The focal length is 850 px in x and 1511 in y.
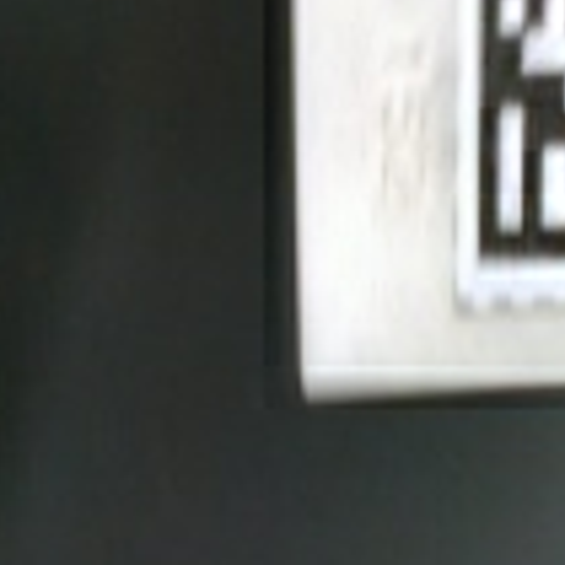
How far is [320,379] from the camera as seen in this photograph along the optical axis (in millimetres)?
101

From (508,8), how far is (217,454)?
0.068m

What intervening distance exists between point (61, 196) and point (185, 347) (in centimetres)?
2.3

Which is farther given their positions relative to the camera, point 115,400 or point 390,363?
point 115,400

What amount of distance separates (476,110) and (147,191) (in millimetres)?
60

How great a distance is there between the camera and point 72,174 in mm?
138

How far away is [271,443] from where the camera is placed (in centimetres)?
13.9

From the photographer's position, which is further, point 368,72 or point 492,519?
point 492,519

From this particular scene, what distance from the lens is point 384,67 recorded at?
0.095 m

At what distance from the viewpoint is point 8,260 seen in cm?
14.1

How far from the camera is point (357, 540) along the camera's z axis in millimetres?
139

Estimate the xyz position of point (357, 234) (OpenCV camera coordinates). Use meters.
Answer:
(0.009, -0.003, 0.098)

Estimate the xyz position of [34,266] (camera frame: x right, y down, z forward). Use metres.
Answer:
(-0.038, -0.001, 0.141)

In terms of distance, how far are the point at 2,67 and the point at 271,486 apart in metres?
0.055

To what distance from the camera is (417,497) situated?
0.137 meters

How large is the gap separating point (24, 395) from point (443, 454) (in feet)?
0.222

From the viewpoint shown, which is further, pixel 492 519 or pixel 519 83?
pixel 492 519

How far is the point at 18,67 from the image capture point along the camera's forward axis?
5.41 inches

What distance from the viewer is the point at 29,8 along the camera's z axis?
136 millimetres

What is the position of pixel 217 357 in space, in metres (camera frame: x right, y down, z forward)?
(-0.010, 0.007, 0.139)
